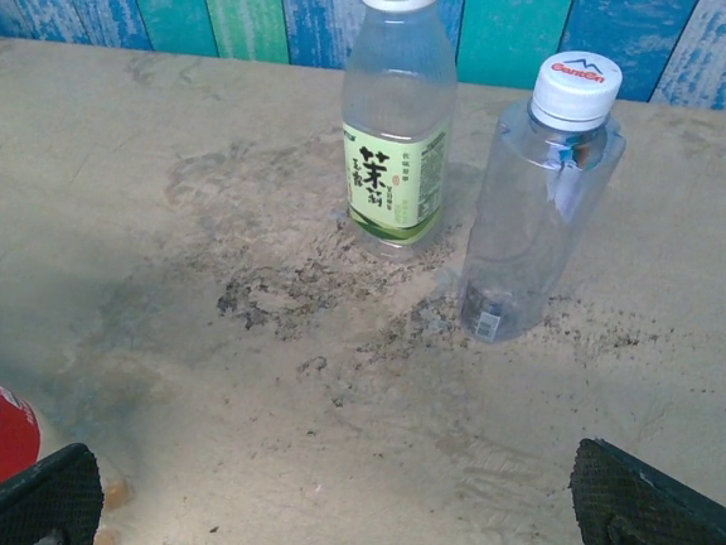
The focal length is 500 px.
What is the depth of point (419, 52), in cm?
25.5
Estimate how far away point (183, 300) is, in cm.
38.1
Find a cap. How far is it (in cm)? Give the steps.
Pixel: (577, 82)
Edges: (564, 129), (587, 53)
Apparent size = sqrt((587 - 564)^2 + (129 - 53)^2) = 79 px
Real size: about 3.3 cm
Depth = focal length * real size / apparent size = 500 * 3.3 / 79 = 20.9 cm
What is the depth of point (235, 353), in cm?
35.0
